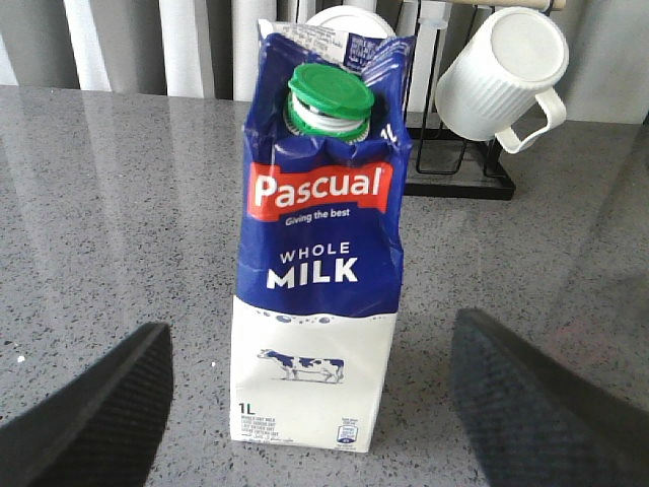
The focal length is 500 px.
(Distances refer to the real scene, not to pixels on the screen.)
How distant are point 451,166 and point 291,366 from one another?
1.201 ft

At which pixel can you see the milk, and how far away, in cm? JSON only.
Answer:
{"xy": [319, 255], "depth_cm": 18.9}

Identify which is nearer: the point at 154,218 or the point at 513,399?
the point at 513,399

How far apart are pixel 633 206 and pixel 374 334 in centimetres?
42.0

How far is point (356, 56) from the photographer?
206 mm

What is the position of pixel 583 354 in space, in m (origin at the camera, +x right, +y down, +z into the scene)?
(0.173, 0.089, 0.336)

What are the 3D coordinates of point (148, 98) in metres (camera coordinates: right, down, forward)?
(-0.219, -0.152, 0.621)

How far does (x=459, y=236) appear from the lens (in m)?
0.436

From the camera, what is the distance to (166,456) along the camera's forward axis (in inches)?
10.16

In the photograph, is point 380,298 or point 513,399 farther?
point 380,298

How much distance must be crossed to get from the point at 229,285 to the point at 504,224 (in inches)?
10.05

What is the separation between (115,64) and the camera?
61.0 centimetres

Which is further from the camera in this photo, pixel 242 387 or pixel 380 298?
pixel 242 387

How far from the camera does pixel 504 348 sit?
0.089 m

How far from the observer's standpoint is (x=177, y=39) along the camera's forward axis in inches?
23.30

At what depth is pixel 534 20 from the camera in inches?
15.93

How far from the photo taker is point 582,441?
6.6 centimetres

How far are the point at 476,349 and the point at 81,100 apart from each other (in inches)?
24.43
